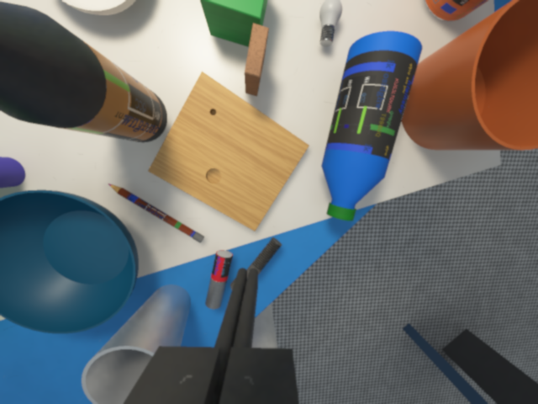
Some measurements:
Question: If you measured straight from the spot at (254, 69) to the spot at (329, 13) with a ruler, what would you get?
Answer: Roughly 109 mm

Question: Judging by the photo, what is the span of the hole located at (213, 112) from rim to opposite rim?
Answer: Roughly 7 mm

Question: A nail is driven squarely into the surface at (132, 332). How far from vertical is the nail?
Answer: Roughly 84°

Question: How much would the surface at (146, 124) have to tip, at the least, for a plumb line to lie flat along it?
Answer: Roughly 0°

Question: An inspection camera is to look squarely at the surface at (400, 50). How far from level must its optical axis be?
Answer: Roughly 87°

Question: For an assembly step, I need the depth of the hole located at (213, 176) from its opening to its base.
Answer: Roughly 6 mm

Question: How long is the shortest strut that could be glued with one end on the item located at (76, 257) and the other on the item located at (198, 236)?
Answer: Roughly 20 mm

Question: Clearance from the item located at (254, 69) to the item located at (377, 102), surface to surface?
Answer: Roughly 81 mm

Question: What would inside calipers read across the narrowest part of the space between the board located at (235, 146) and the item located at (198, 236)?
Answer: Roughly 33 mm

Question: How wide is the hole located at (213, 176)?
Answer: Roughly 17 mm

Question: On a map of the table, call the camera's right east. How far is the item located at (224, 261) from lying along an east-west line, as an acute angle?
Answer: Roughly 76°

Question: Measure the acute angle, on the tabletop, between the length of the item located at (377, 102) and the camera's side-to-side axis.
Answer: Roughly 79°

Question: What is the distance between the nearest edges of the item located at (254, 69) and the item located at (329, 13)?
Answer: Roughly 60 mm

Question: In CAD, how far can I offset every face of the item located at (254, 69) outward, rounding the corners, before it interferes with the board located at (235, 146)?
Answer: Roughly 9 mm

